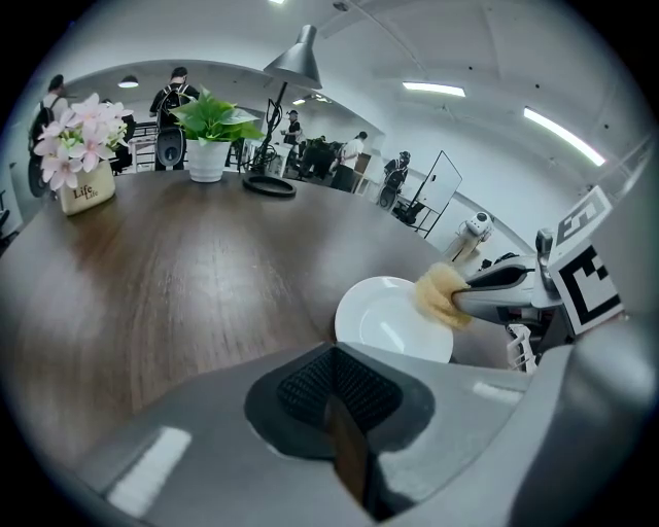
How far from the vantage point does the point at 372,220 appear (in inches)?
17.88

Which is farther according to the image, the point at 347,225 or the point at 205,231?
the point at 347,225

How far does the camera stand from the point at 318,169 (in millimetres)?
3090

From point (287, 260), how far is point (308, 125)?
497.7 cm

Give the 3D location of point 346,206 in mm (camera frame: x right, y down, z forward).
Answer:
(49, -192, 479)

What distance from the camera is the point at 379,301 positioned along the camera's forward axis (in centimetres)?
17.3

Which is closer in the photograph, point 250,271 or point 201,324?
point 201,324

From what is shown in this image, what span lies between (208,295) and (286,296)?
68 millimetres

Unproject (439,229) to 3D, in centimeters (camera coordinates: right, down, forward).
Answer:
(237.9, -81.5, 297.8)

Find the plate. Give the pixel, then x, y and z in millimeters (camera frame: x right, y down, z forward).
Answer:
[392, 321], at (68, 62, 160)

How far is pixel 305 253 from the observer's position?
7.95 inches

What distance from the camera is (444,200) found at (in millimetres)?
2423

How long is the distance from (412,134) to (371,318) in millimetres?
4830

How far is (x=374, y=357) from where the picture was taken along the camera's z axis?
8.0 centimetres

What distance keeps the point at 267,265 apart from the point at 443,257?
0.553 metres

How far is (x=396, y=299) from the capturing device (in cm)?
18.4

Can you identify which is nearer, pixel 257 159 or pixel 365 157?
pixel 257 159

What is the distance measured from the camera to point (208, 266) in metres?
0.130
